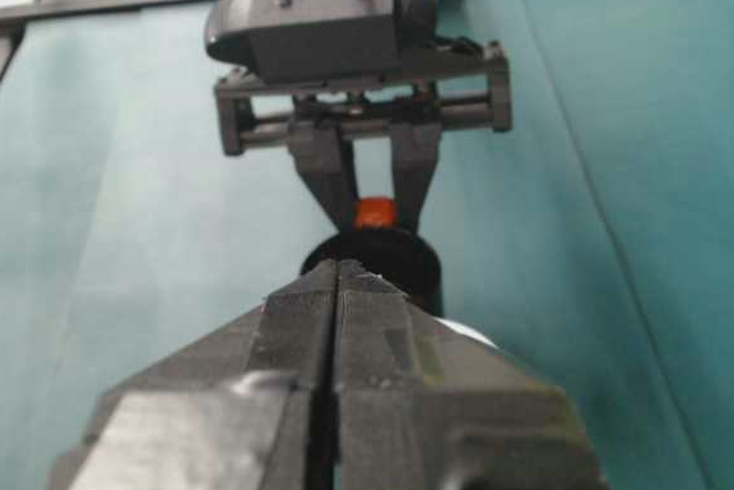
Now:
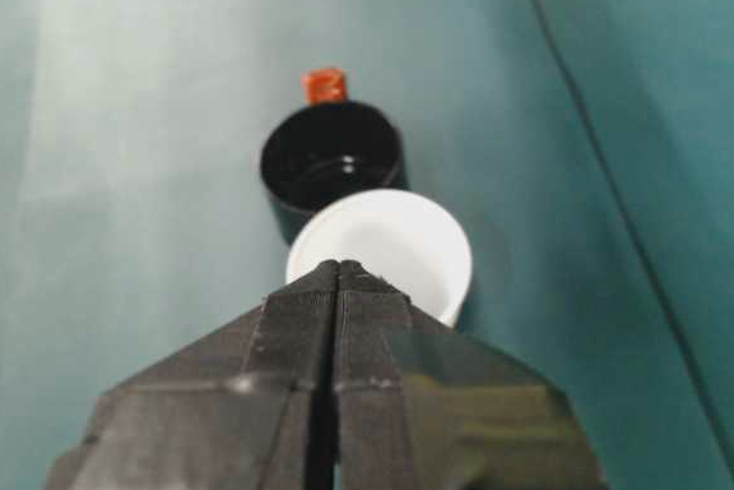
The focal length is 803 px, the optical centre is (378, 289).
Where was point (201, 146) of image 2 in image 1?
[252, 258]
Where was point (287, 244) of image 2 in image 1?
hidden
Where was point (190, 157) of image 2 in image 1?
[240, 268]
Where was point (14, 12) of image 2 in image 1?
[91, 121]
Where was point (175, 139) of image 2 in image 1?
[227, 250]
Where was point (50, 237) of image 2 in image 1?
[95, 329]
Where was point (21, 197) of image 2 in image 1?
[72, 288]
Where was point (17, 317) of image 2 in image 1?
[52, 401]
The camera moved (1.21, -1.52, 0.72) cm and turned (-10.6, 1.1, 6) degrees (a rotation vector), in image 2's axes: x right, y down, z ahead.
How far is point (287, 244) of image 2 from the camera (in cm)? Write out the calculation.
Same point in image 1: hidden, so can't triangulate
Depth by eye ≈ 43.4 cm
